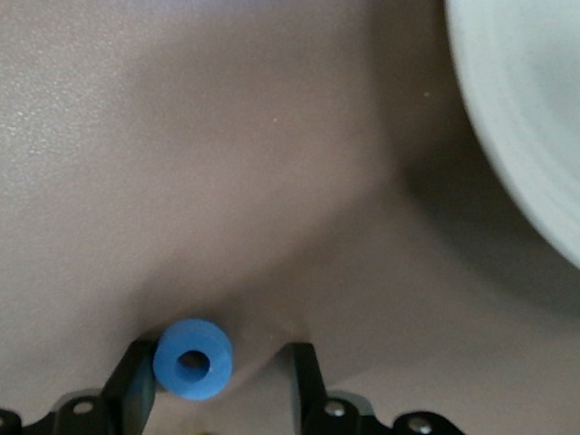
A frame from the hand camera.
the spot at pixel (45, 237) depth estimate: 14 centimetres.
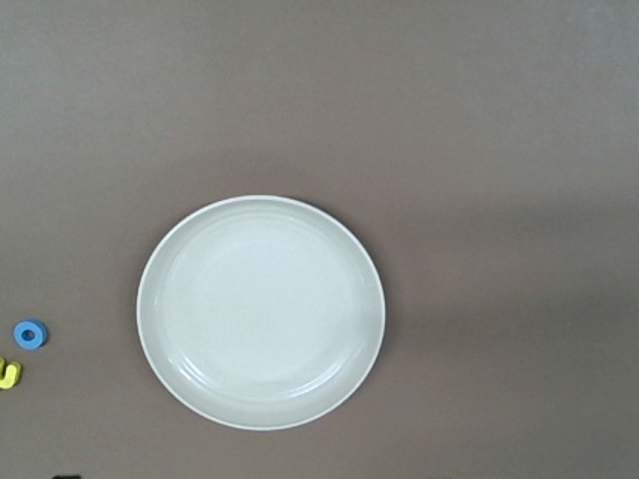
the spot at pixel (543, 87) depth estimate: 46 centimetres.
